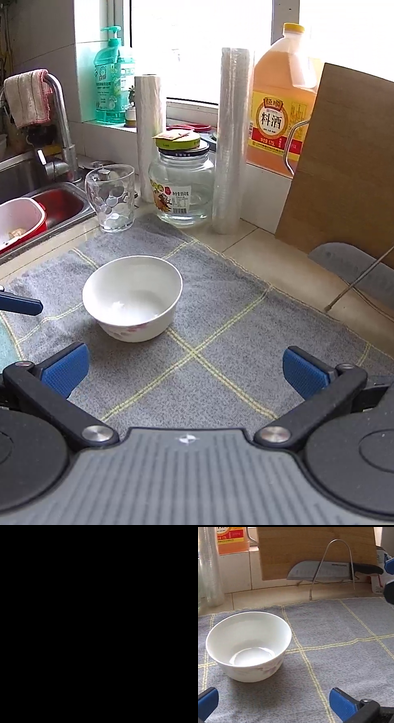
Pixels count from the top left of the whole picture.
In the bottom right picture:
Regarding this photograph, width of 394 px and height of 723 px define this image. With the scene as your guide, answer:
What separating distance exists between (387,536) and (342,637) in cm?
47.0

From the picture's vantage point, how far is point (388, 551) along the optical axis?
22.34 inches

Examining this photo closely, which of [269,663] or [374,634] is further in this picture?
[374,634]

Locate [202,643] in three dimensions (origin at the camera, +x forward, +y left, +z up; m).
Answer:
(0.280, 0.159, -0.028)

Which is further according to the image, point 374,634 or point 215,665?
point 374,634

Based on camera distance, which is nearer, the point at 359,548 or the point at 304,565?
the point at 304,565

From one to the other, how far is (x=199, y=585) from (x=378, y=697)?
0.401 meters

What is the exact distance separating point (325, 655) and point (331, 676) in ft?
0.140

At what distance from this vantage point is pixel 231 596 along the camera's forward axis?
452 millimetres

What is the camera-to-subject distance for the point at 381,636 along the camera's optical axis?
1.093 feet

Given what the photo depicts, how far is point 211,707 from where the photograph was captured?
111 millimetres

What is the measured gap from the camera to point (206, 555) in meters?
0.339

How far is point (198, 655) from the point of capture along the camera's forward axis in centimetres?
25.4

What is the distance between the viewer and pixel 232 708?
0.187 metres

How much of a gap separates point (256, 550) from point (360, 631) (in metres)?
0.314

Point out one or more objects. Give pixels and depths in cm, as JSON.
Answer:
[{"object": "gray cloth", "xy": [337, 638], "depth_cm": 31.8}, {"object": "lone bowl", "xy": [249, 645], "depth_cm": 27.3}]

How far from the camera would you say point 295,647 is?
0.946 feet

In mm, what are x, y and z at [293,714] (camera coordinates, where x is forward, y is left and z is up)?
(190, 2, -101)
